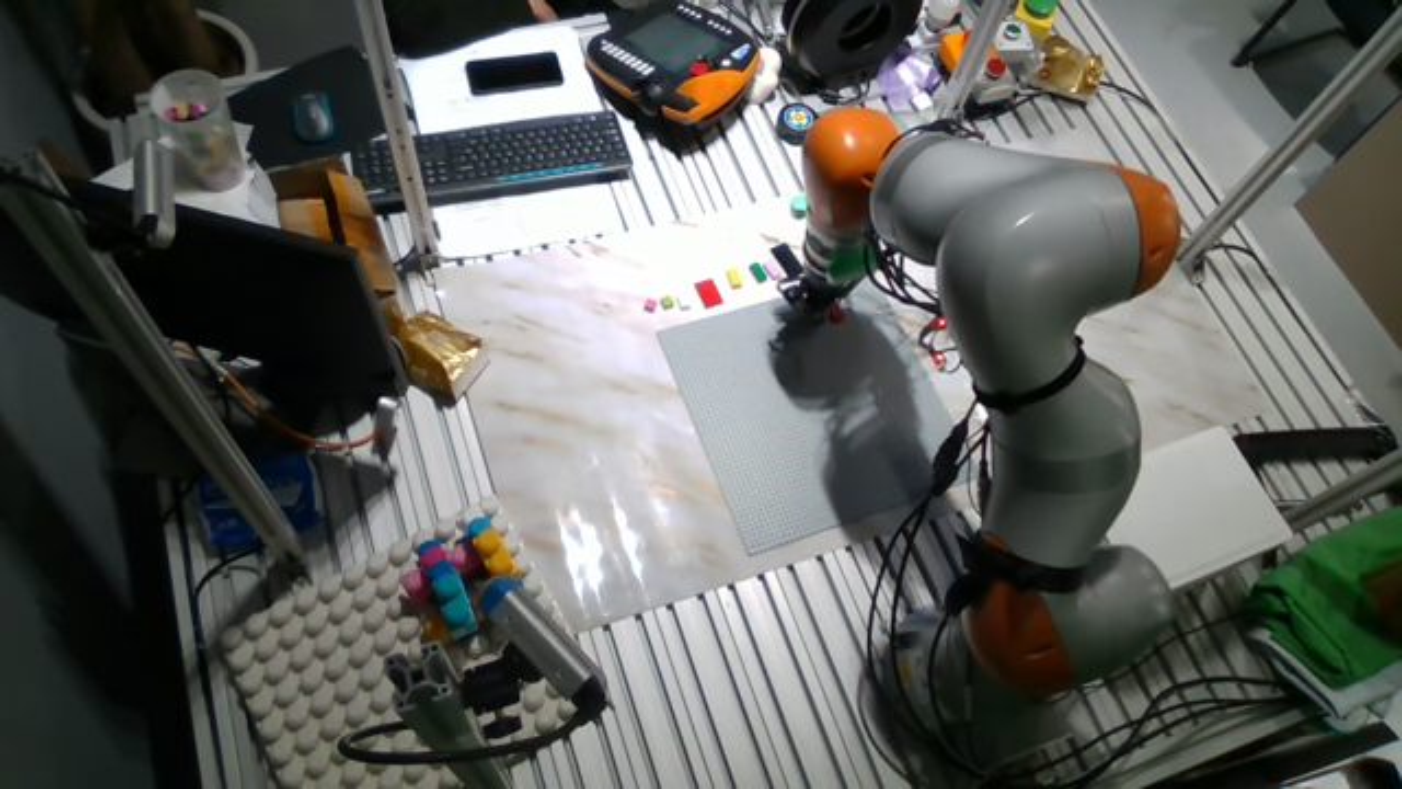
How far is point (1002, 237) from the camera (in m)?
0.819
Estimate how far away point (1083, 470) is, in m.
0.894
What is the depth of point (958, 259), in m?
0.843
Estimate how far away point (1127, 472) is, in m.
0.908
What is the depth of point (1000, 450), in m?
0.940
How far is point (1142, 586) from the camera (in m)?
0.987
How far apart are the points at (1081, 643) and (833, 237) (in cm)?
58.6
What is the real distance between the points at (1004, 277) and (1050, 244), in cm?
4.5
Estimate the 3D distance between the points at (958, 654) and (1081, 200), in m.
0.458
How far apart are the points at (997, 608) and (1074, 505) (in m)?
0.125
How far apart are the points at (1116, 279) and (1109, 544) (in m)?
0.317
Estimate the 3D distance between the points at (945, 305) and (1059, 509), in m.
0.219
